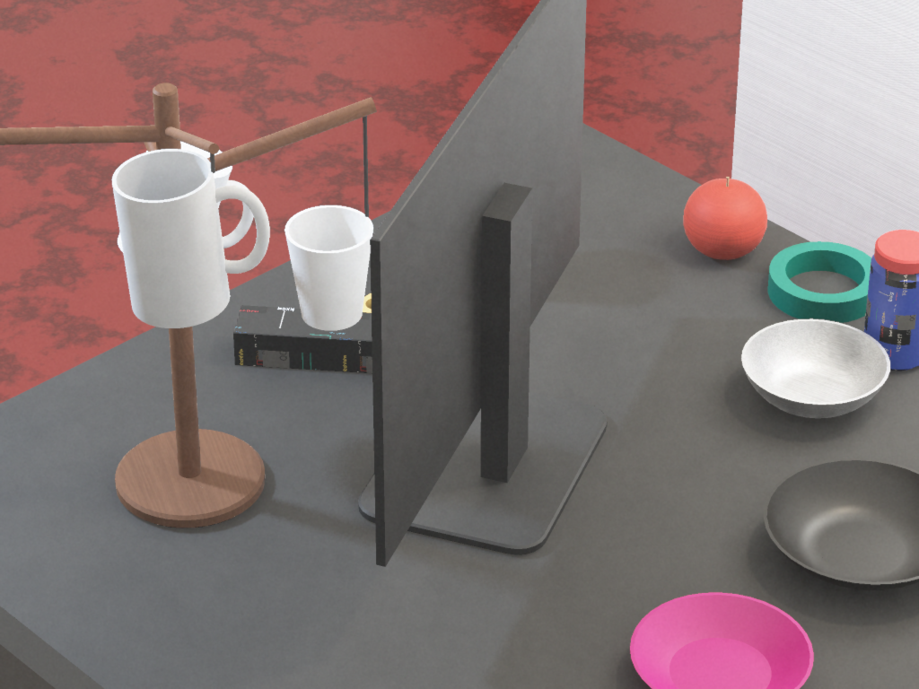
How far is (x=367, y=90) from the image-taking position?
460.8cm

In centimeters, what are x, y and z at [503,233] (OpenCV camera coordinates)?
(3.6, -9.1, 239.4)

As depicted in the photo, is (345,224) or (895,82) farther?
(895,82)

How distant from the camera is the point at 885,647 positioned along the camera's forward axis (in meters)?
2.377

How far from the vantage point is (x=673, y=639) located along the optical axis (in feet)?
7.781

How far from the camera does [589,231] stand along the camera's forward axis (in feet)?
9.487

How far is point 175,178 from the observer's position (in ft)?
7.279

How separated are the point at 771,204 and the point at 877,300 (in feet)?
2.174

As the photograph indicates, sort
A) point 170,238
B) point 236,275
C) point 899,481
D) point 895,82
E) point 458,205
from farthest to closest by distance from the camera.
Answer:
point 236,275 → point 895,82 → point 899,481 → point 458,205 → point 170,238

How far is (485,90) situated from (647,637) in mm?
460

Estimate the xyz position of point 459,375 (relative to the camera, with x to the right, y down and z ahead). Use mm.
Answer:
(0, 26, 2425)

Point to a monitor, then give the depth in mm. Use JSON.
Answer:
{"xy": [481, 309], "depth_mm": 2450}

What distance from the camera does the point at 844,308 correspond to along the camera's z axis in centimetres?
275.0

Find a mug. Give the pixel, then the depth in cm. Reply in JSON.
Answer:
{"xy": [179, 237], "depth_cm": 216.5}

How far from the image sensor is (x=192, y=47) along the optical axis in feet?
15.490

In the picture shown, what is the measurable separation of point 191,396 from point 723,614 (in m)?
0.490

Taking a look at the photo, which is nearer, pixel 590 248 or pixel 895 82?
pixel 590 248

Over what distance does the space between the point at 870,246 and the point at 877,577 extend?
83.7 cm

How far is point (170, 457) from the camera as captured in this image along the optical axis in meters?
2.562
